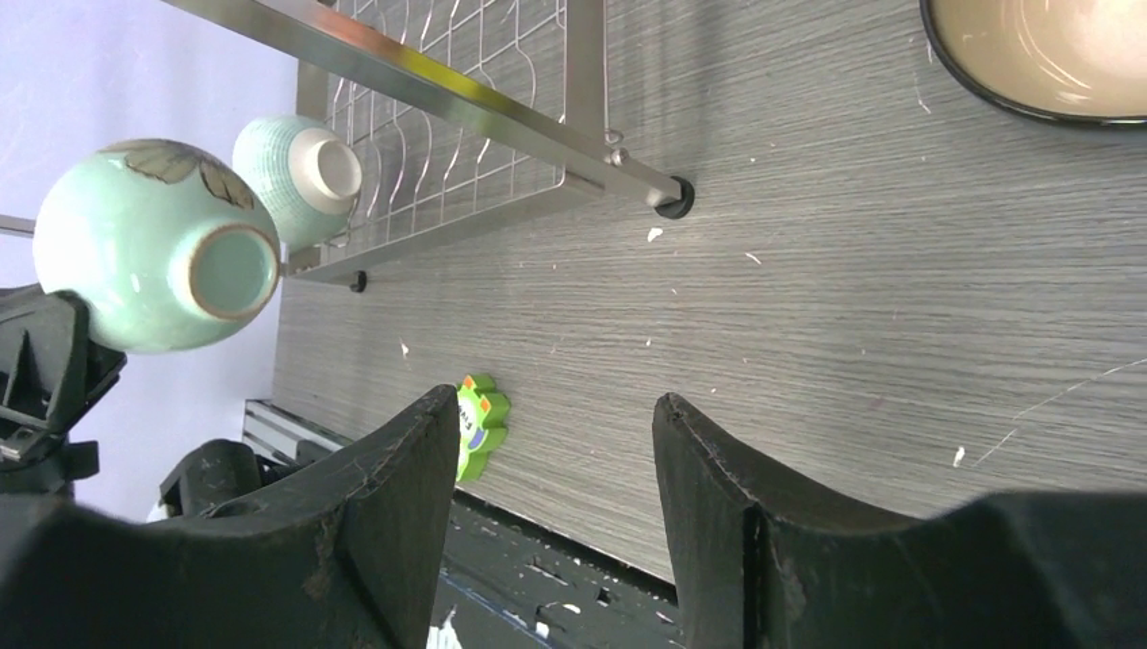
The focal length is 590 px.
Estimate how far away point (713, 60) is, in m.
0.32
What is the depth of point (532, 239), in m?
0.41
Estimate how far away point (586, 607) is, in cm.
35.4
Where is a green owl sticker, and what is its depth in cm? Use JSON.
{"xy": [483, 404], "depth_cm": 40.8}
